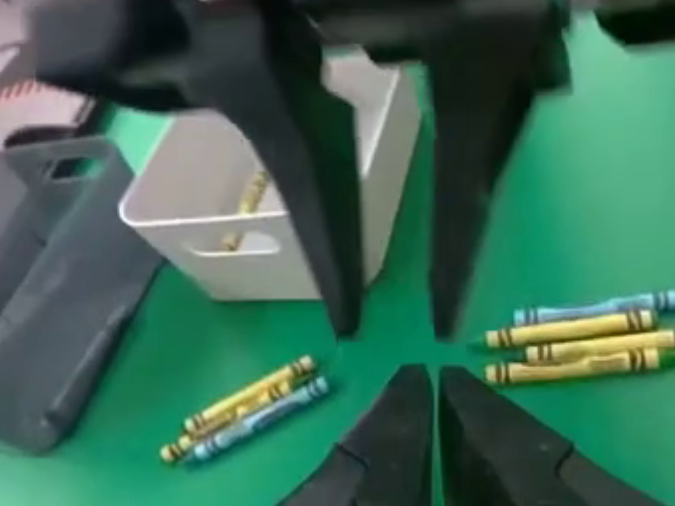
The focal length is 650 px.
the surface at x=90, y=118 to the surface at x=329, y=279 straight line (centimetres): 52.4
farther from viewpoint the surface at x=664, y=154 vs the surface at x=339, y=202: surface at x=664, y=154
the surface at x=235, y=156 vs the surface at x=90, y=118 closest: surface at x=235, y=156
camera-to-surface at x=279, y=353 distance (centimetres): 36.6
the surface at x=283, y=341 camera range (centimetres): 37.1
